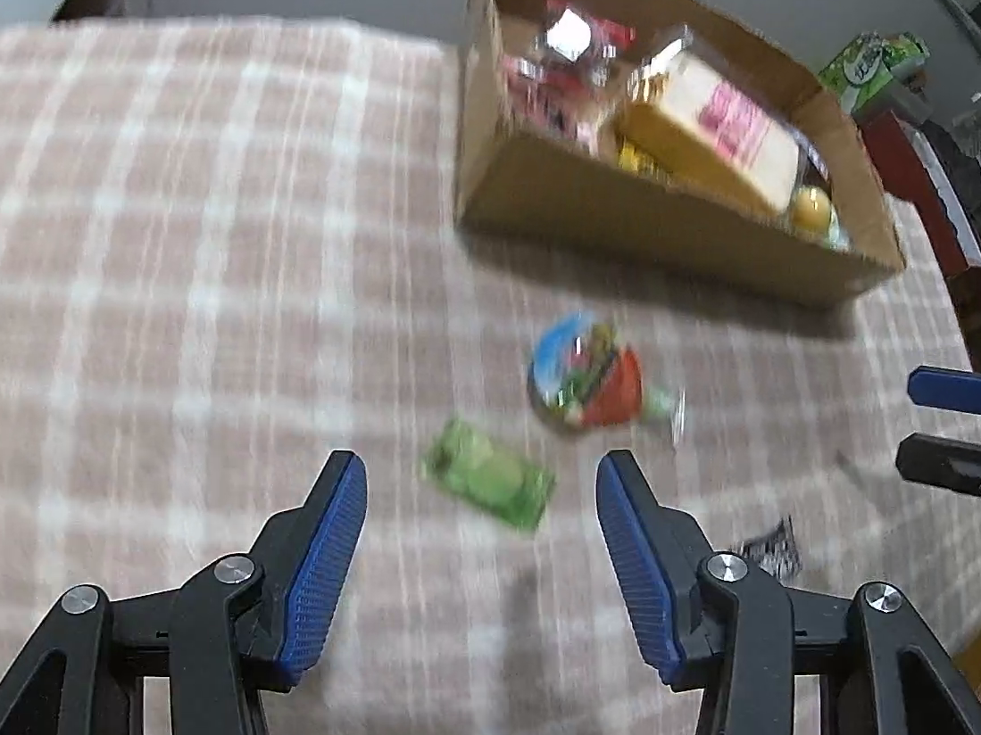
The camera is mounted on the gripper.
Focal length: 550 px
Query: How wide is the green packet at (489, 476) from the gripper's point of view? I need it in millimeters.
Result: 26mm
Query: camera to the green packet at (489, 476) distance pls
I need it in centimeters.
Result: 18.9cm
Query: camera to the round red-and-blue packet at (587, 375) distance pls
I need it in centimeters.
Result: 20.0cm
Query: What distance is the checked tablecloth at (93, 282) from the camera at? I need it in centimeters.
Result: 16.4cm
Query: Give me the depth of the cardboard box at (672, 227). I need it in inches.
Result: 8.5in
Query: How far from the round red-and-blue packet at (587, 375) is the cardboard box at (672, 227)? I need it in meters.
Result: 0.072m
